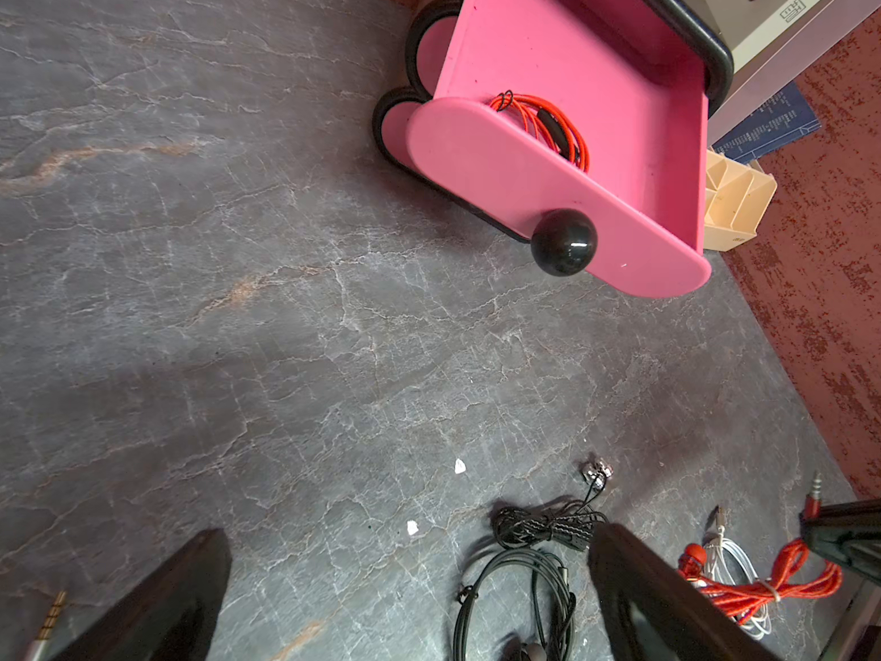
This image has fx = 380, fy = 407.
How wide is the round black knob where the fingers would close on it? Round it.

Best guess: 3 cm.

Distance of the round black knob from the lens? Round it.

Maybe 18 cm.

